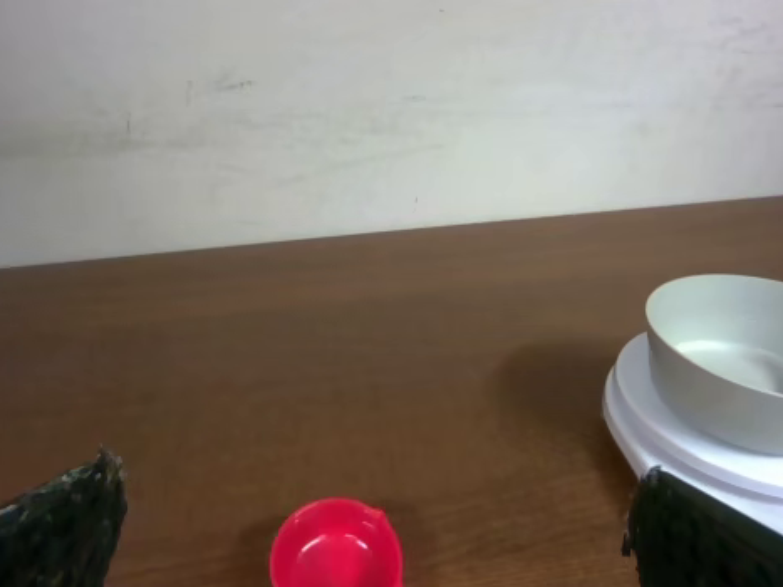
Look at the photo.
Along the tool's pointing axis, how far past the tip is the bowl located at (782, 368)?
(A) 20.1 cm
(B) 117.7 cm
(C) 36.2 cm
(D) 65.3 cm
(A) 20.1 cm
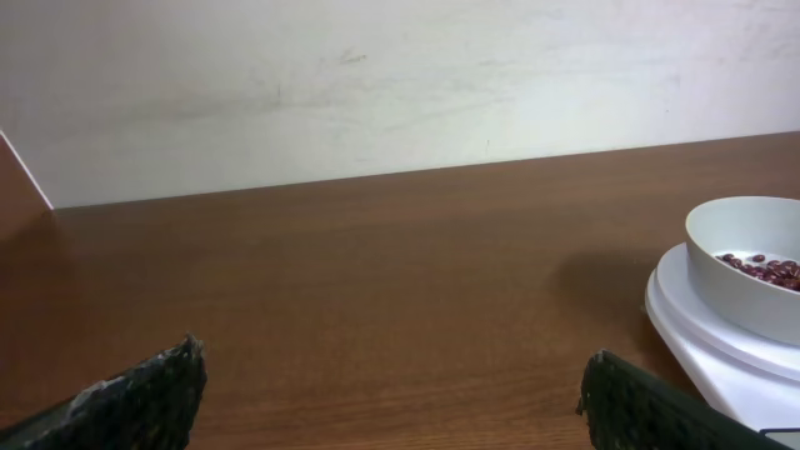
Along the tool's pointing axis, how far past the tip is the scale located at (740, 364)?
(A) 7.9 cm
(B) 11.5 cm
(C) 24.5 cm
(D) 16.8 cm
(B) 11.5 cm
